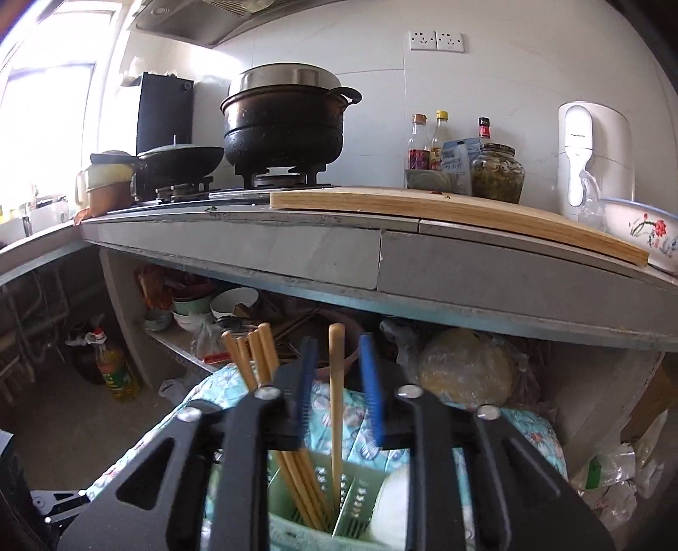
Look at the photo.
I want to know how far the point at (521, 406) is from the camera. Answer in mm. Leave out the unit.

381

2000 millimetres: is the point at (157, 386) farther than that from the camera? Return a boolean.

false

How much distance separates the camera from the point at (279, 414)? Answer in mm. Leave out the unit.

74

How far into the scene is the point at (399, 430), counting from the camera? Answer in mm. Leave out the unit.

67

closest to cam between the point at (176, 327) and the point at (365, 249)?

point at (365, 249)

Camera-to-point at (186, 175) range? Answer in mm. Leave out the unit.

650

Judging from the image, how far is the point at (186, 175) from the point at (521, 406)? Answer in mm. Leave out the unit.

1039

